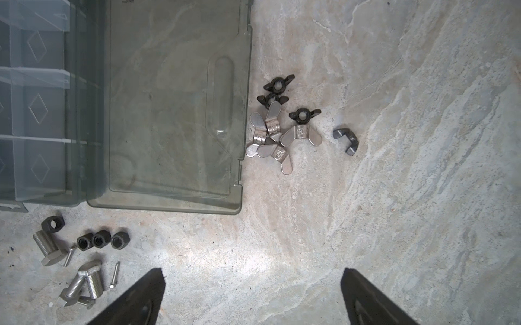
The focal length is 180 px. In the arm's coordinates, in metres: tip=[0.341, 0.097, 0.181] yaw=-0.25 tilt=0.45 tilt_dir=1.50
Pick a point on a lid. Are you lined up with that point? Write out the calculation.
Lid: pixel (165, 155)
Spot straight below the gripper: (259, 208)
Error right in the image ≈ -0.135 m
Error up in the image ≈ 0.071 m
Image right, in the arm's axes = (cos(yaw), sin(yaw)) = (cos(-0.25), sin(-0.25)) = (0.969, -0.247)
Image up, in the arm's axes = (-sin(yaw), cos(yaw)) = (0.247, 0.969)
Move = error right * image right + error up * image up = -0.135 * (0.969, -0.247) + 0.071 * (0.247, 0.969) = (-0.113, 0.102) m
Target = tip + move = (0.341, 0.097) + (-0.113, 0.102) = (0.228, 0.199) m
Distance to move = sqrt((-0.113)^2 + 0.102^2) = 0.152 m
Lined up (within 0.02 m)? 0.152 >= 0.02, so no
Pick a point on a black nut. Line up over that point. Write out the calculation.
Black nut: pixel (120, 239)
Spot straight below the gripper: (259, 208)
Error right in the image ≈ -0.210 m
Error up in the image ≈ -0.047 m
Image right, in the arm's axes = (cos(yaw), sin(yaw)) = (cos(-0.25), sin(-0.25)) = (0.969, -0.247)
Image up, in the arm's axes = (-sin(yaw), cos(yaw)) = (0.247, 0.969)
Move = error right * image right + error up * image up = -0.210 * (0.969, -0.247) + (-0.047) * (0.247, 0.969) = (-0.215, 0.006) m
Target = tip + move = (0.341, 0.097) + (-0.215, 0.006) = (0.126, 0.103) m
Distance to move = sqrt((-0.215)^2 + 0.006^2) = 0.215 m
Lined up to begin with (within 0.02 m)? 0.215 >= 0.02, so no
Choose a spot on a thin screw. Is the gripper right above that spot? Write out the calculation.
Thin screw: pixel (116, 269)
Spot straight below the gripper: (259, 208)
Error right in the image ≈ -0.217 m
Error up in the image ≈ -0.091 m
Image right, in the arm's axes = (cos(yaw), sin(yaw)) = (cos(-0.25), sin(-0.25)) = (0.969, -0.247)
Image up, in the arm's axes = (-sin(yaw), cos(yaw)) = (0.247, 0.969)
Move = error right * image right + error up * image up = -0.217 * (0.969, -0.247) + (-0.091) * (0.247, 0.969) = (-0.233, -0.035) m
Target = tip + move = (0.341, 0.097) + (-0.233, -0.035) = (0.108, 0.062) m
Distance to move = sqrt((-0.233)^2 + (-0.035)^2) = 0.236 m
Lined up (within 0.02 m)? 0.236 >= 0.02, so no
